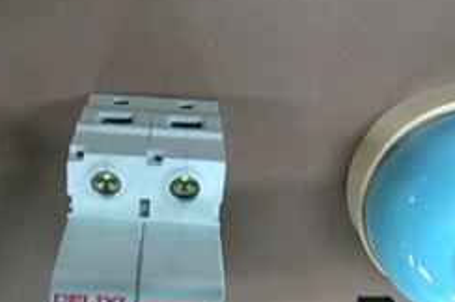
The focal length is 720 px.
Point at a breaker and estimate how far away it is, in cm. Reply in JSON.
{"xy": [137, 278], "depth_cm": 14.7}
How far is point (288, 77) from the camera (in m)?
0.20
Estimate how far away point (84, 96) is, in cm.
20.2
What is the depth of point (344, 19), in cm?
19.5
